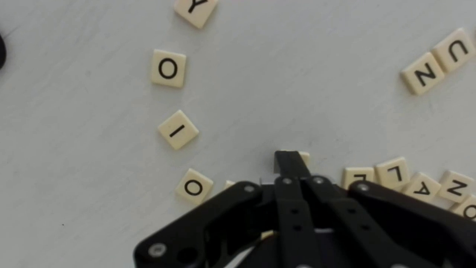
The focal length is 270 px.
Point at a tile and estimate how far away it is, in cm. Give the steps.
Position in the image: (168, 69)
Edges: (151, 65), (185, 71)
Span in the image = √((185 - 151)² + (71 - 65)²) = 35 px
True span ≈ 1.9 cm
Distance = focal length × true span / span in the image = 270 × 1.9 / 35 = 14.7 cm
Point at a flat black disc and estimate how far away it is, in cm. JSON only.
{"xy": [1, 52], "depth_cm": 15.3}
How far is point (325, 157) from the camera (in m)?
0.178
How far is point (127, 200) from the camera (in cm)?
18.0
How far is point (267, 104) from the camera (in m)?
0.168
